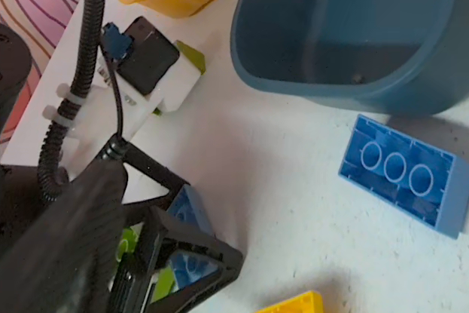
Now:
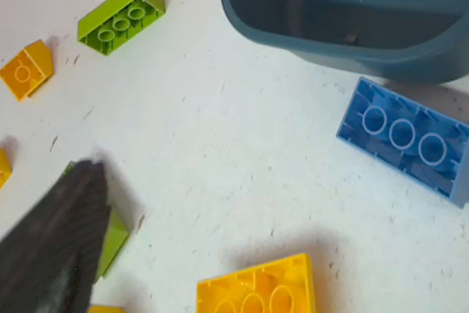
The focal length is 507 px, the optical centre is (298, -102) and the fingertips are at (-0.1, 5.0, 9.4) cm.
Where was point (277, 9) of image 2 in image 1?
[291, 57]
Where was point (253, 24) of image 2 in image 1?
[258, 74]
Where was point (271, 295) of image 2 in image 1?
out of view
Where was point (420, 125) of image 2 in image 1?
[411, 157]
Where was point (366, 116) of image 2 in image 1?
[365, 152]
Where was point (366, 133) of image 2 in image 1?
[365, 168]
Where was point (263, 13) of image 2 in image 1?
[271, 62]
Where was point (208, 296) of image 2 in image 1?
out of view
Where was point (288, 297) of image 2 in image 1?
out of view
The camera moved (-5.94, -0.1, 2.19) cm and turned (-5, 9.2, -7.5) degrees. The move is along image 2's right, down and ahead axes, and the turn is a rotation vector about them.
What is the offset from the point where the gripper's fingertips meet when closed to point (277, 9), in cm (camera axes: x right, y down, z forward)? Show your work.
Match in image 1: (291, 57)
Lens distortion: small
Corrected for the turn = (291, 57) rotated by (5, -9.2, 7.5) degrees = (192, 4)
Disparity in x = 192 − 277 = -85 px
Pixels from centre = 192 − 298 = -106 px
Depth = (focal length × move right − pixels from centre × move ahead) / disparity = (507 × (-5.94) − (-106) × 2.19) / (-85) = (-3011.58 − (-232.14)) / (-85) = -2779.44 / (-85) = 32.7 cm
Right of the camera ≈ -1.4 cm
Down from the camera ≈ 6.7 cm
From the fingertips = (right, down, depth) − fingertips = (-1.4, 6.7, 32.7) − (-0.1, 5.0, 9.4) = (-1.3, 1.7, 23.3) cm
Between the fingers? no
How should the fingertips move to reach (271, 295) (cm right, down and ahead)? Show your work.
Match in image 1: out of view, so can't triangulate
Estimated depth ≈ 23.8 cm
Right of the camera ≈ -1.2 cm
Down from the camera ≈ 17.4 cm
From the fingertips = (right, down, depth) − fingertips = (-1.2, 17.4, 23.8) − (-0.1, 5.0, 9.4) = (-1.1, 12.4, 14.4) cm
Between the fingers? no
